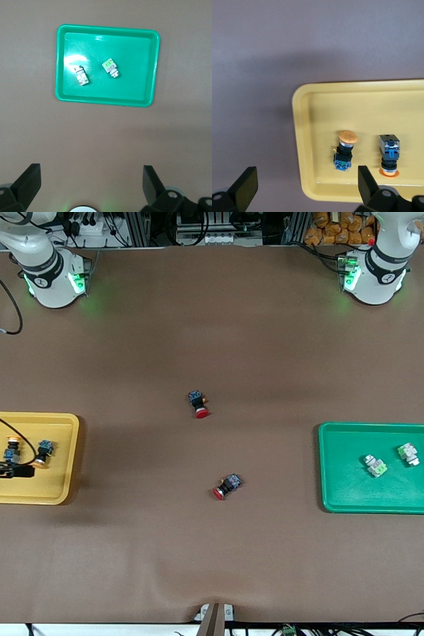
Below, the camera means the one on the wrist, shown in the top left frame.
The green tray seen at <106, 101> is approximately 33.8 centimetres in width.
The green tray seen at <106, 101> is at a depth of 60.6 centimetres.
